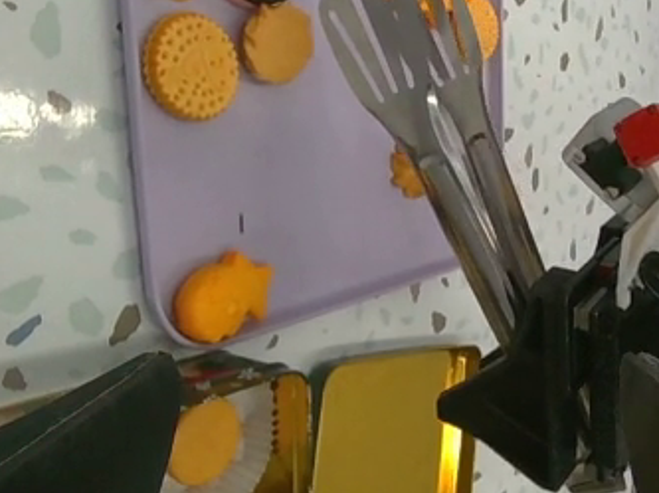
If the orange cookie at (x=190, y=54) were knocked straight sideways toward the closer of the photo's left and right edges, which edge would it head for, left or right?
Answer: left
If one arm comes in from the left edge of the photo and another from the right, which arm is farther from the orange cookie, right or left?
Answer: right
